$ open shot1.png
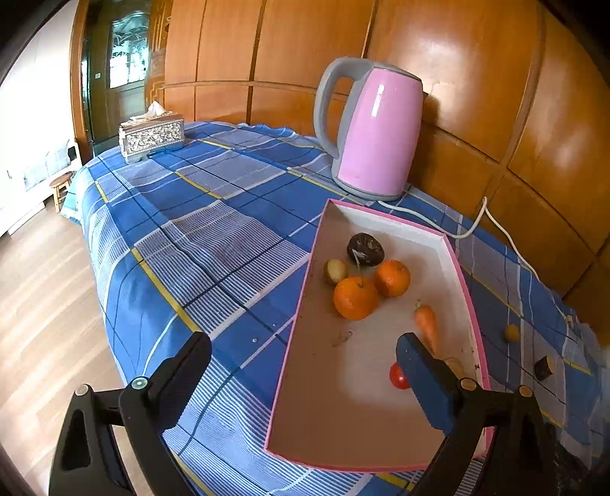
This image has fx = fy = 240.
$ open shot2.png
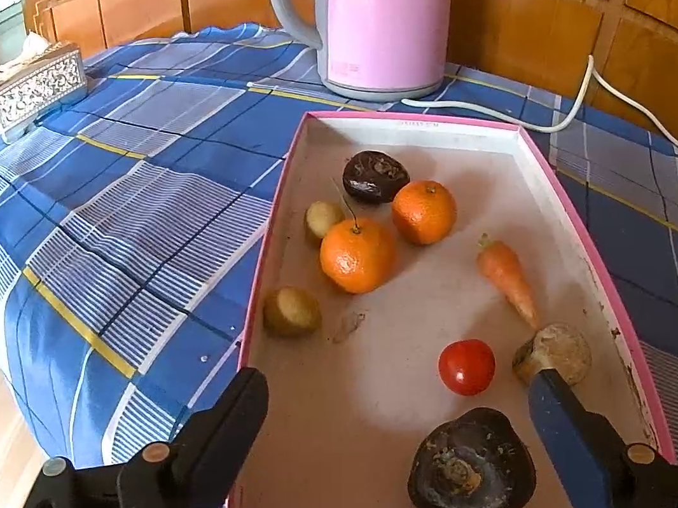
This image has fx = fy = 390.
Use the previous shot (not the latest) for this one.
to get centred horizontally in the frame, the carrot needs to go left.
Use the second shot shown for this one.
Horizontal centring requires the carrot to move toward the left.
